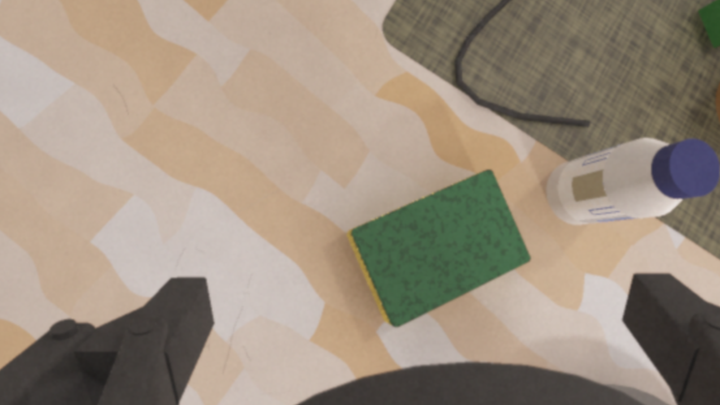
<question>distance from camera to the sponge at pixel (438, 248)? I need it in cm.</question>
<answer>Close to 31 centimetres.</answer>
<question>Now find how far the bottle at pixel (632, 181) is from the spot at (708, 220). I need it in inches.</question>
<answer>Somewhere around 6 inches.</answer>
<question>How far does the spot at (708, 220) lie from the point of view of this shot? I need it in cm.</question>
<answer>Estimated at 38 centimetres.</answer>
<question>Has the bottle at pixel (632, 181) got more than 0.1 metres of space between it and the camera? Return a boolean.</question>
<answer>True</answer>
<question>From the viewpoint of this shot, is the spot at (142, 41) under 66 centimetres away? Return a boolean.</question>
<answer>True</answer>
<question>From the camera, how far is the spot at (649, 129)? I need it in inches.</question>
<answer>The spot at (649, 129) sits about 15 inches away.</answer>
